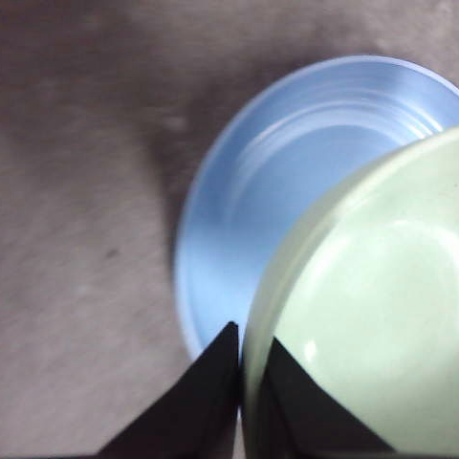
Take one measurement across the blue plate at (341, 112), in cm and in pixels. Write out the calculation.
True size ≈ 16.4 cm
Opposite edges: (176, 282), (415, 65)
Size in the image = √((415 − 176)² + (282 − 65)²) = 323 px
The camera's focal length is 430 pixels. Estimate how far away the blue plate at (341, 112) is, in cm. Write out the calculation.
Depth = focal length × true size / size in the image = 430 × 16.4 / 323 = 21.8 cm
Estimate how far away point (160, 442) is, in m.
0.070
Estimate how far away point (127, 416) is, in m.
0.220
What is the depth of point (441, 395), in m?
0.160
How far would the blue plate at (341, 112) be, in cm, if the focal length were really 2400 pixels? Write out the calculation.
Depth = focal length × true size / size in the image = 2400 × 16.4 / 323 = 121.9 cm
